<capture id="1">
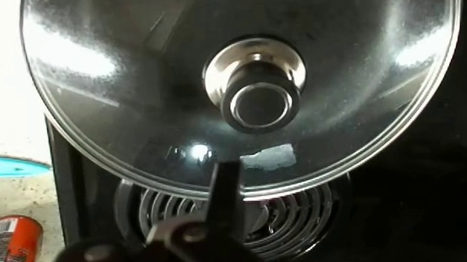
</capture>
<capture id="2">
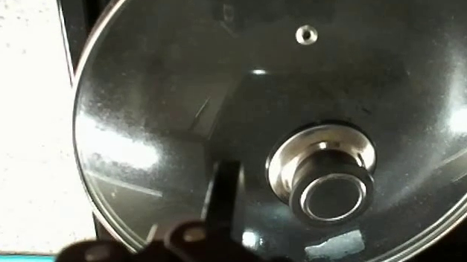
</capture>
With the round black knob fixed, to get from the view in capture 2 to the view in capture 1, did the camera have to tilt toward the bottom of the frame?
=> yes
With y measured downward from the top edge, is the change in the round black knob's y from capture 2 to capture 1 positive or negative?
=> negative
